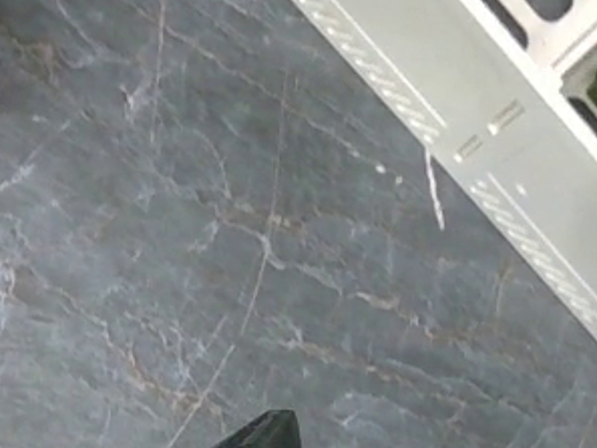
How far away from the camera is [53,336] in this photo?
0.275m

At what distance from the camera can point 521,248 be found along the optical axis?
0.936 ft

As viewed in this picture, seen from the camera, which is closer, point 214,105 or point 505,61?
point 505,61

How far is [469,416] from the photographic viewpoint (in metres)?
0.282

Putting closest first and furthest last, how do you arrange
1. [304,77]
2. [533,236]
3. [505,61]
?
1. [505,61]
2. [533,236]
3. [304,77]

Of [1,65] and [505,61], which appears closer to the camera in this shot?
[505,61]

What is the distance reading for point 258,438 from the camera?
0.126 meters

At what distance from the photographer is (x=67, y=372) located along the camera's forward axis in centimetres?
27.4

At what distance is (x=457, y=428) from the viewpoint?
0.921 feet

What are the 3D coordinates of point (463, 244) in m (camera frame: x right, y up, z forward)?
(0.056, -0.006, 0.290)

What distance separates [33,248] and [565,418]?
176mm

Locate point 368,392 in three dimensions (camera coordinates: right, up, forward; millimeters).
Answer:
(23, -54, 280)

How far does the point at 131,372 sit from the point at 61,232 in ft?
0.152

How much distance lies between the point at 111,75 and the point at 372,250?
0.094m

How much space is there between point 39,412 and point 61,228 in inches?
2.16

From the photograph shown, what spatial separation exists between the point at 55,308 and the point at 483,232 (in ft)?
0.443

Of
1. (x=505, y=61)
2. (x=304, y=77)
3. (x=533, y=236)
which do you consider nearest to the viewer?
(x=505, y=61)

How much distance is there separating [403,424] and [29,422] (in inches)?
4.36

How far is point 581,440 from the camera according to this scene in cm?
28.3

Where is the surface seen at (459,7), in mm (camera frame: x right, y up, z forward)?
(39, 52, 211)

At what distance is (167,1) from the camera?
0.293m

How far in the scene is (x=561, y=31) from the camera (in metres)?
0.301
